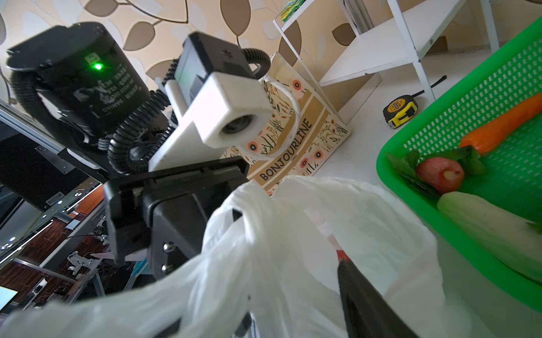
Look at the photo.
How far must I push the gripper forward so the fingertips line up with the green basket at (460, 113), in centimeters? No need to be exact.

roughly 24 centimeters

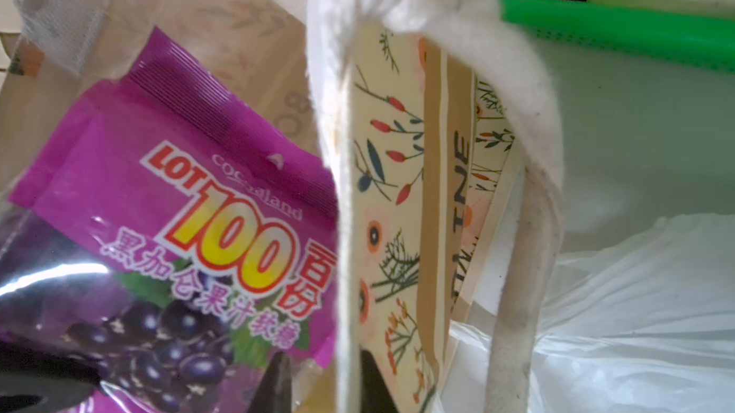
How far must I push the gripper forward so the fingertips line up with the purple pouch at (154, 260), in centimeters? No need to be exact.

roughly 4 centimeters

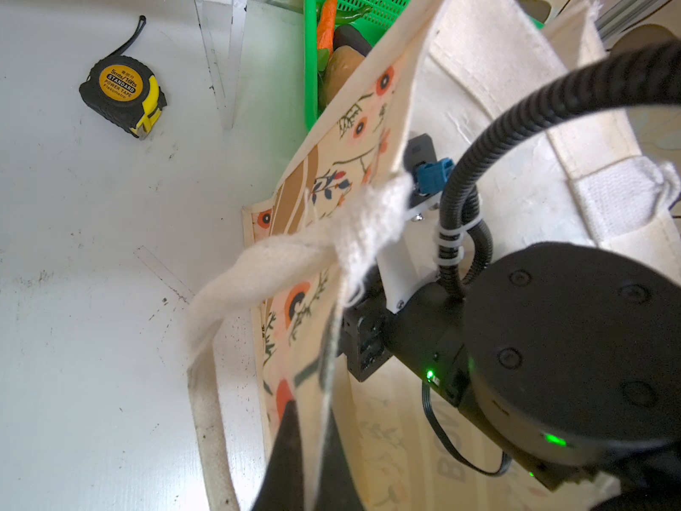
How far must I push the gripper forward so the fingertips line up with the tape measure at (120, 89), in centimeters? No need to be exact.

roughly 29 centimeters

